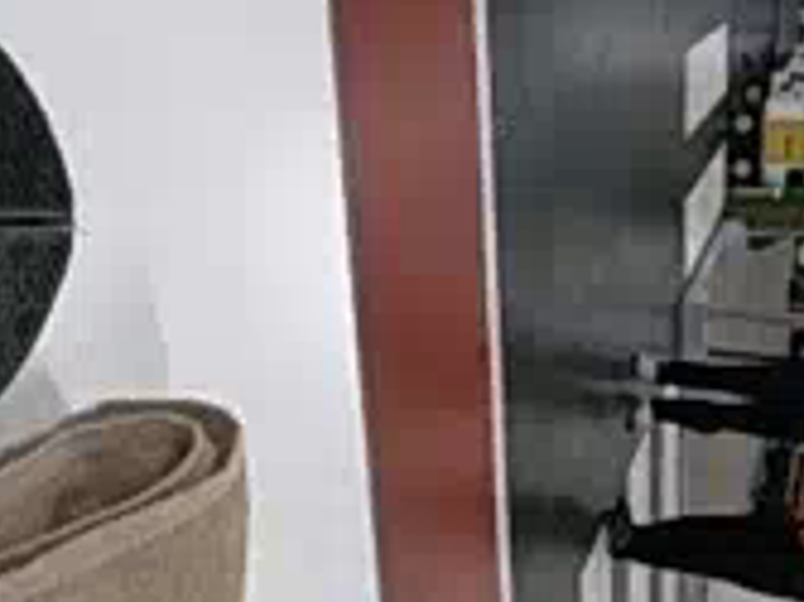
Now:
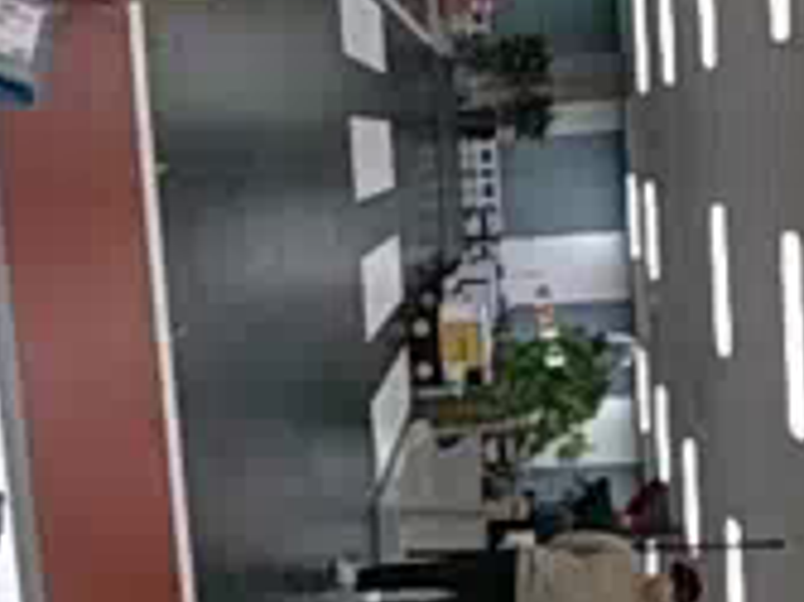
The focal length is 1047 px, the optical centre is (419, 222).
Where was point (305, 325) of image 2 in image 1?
[623, 113]
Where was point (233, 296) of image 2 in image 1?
[558, 84]
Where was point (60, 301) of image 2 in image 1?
[389, 85]
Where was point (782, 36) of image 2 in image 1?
out of view
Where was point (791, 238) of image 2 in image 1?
out of view
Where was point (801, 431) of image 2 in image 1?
out of view
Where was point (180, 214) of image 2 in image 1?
out of view
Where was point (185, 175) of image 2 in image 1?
out of view
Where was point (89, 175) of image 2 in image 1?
out of view
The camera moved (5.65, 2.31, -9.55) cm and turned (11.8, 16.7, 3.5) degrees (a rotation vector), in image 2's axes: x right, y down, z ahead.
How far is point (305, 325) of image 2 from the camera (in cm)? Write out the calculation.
Same point in image 1: (623, 113)
Lens distortion: small
With the camera's turn undone = (623, 113) rotated by (-11.8, -16.7, -3.5) degrees = (314, 328)
Parallax in x = 314 - 305 = 9 px, too small to triangulate
Depth: about 517.7 cm
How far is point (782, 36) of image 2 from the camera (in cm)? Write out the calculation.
Same point in image 1: out of view, so can't triangulate
Depth: about 619.7 cm
